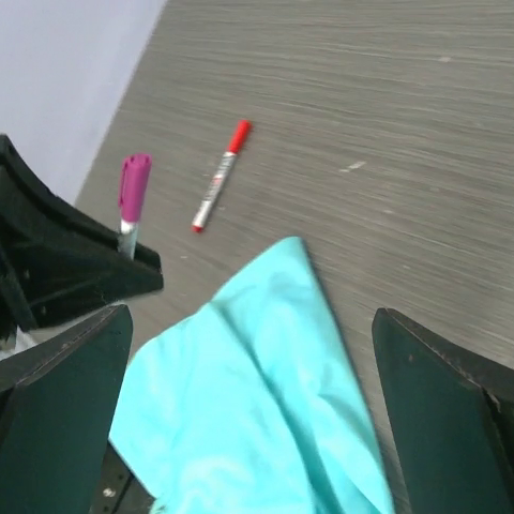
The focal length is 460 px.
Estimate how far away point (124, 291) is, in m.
0.282
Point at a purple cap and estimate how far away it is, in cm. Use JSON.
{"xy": [135, 166], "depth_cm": 24.0}
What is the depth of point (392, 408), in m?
0.129
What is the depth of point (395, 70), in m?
0.439
